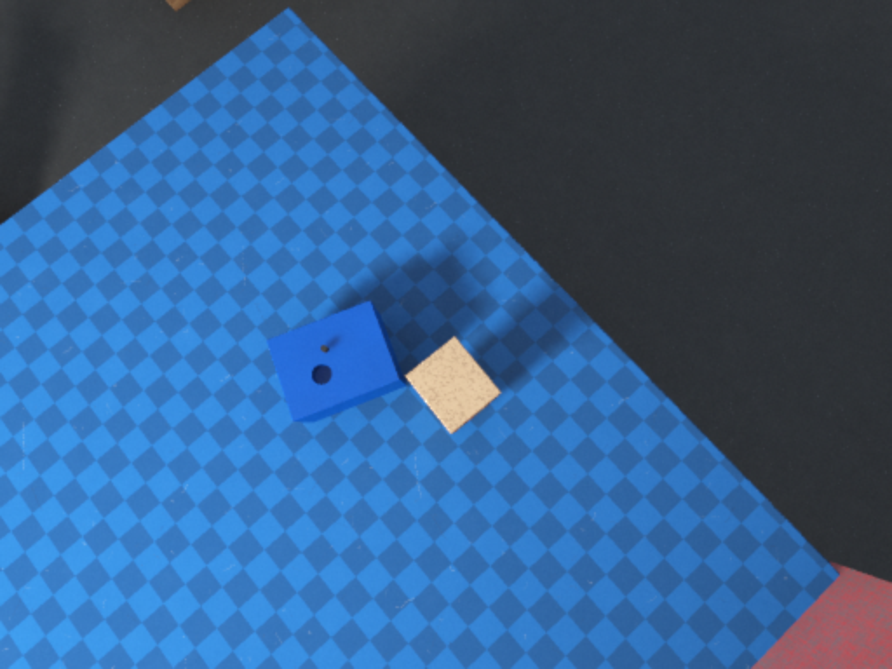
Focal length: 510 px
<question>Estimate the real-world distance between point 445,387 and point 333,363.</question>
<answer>roughly 0.168 m</answer>
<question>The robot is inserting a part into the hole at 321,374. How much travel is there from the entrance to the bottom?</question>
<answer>roughly 0.015 m</answer>
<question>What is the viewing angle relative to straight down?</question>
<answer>roughly 11°</answer>
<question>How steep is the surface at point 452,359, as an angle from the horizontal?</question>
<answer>roughly 0°</answer>
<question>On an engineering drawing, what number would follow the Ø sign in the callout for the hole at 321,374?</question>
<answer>roughly 0.021 m</answer>
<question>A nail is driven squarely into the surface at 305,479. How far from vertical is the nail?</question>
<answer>roughly 0°</answer>
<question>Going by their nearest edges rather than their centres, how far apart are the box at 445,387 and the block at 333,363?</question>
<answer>roughly 0.020 m</answer>
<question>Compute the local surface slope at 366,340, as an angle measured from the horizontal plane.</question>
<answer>roughly 0°</answer>
